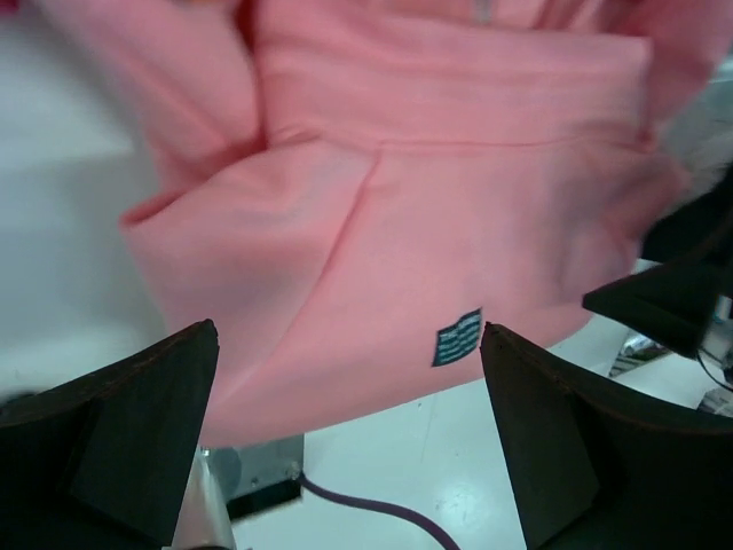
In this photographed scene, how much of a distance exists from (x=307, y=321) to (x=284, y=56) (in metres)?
0.121

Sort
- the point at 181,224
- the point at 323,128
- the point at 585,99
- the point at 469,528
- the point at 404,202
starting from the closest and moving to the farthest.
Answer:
the point at 181,224 → the point at 323,128 → the point at 404,202 → the point at 585,99 → the point at 469,528

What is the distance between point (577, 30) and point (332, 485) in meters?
0.396

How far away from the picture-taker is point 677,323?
29.5cm

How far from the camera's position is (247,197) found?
17.4 cm

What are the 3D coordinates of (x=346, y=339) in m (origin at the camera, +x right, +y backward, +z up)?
(-0.013, -0.246, -0.035)

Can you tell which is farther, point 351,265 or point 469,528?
point 469,528

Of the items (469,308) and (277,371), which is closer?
(277,371)

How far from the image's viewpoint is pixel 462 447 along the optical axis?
0.475m

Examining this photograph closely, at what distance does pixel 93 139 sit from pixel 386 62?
0.477ft

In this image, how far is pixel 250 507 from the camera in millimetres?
335

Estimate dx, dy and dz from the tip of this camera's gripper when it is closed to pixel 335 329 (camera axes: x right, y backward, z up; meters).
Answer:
(-0.012, -0.089, -0.010)

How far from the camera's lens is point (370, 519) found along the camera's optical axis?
1.483 feet

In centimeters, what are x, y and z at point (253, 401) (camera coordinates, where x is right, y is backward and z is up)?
(-6.0, -23.0, -6.5)

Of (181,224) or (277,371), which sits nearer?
(181,224)

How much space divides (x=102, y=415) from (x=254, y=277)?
107 mm

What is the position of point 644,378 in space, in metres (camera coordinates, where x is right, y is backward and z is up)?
(0.386, -0.628, -0.146)

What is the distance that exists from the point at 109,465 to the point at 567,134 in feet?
1.007

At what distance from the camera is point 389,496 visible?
451 millimetres

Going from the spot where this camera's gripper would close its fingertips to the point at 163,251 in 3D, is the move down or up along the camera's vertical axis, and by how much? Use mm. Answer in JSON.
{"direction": "up", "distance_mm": 27}

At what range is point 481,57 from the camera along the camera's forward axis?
0.822 feet

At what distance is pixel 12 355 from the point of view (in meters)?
0.232

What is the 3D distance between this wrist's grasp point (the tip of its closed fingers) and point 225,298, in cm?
6.3

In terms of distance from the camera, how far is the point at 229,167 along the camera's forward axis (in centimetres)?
17.3

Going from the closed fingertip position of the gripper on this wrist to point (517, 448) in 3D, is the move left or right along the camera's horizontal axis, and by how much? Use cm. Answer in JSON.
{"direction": "right", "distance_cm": 4.4}

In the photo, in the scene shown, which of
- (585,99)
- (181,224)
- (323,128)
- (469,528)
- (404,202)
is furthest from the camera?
(469,528)
